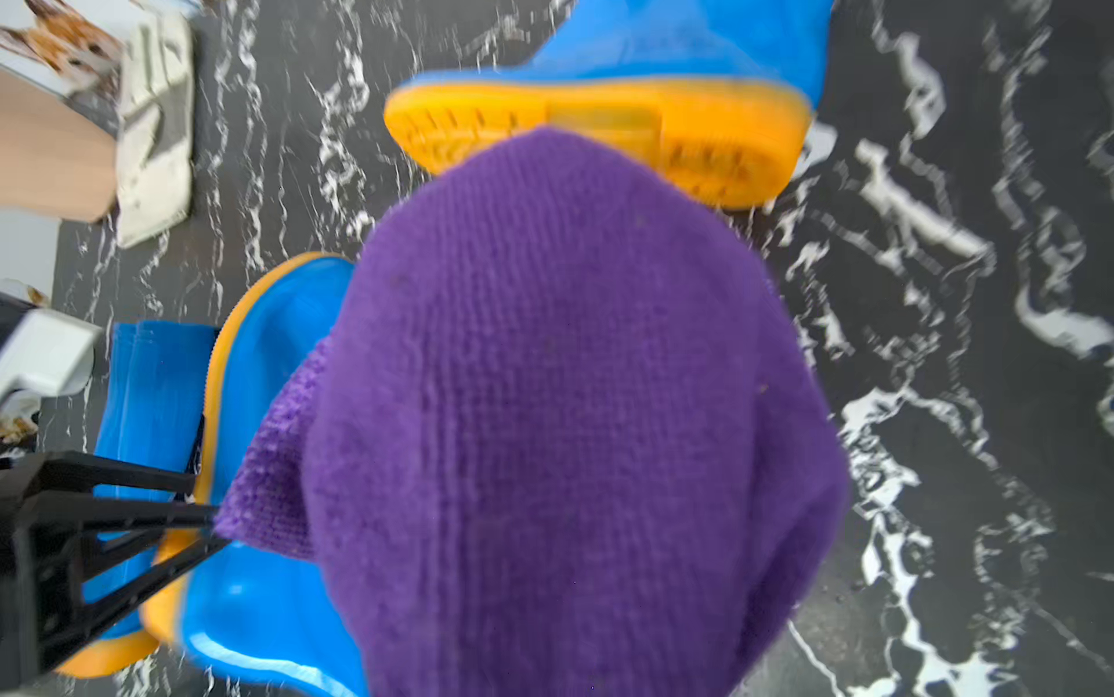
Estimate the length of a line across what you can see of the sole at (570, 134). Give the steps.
True span: about 23.0 cm
Edges: (386, 124), (800, 148)
Apparent span = sqrt((800 - 386)^2 + (148 - 124)^2) = 415 px
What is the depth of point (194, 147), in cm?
43.4
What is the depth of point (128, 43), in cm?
50.7
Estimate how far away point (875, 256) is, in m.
0.198
